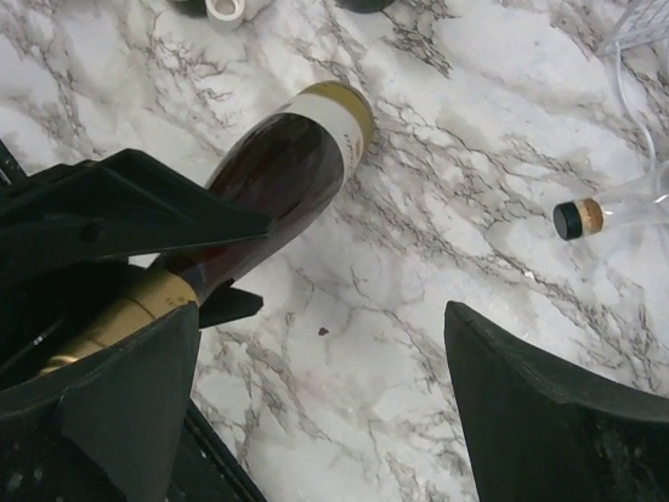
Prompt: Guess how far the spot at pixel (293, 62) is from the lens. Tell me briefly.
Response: Around 455 mm.

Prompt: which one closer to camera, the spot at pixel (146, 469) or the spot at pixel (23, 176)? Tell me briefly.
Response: Looks like the spot at pixel (146, 469).

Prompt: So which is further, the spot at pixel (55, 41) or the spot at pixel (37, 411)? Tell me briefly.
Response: The spot at pixel (55, 41), I'd say.

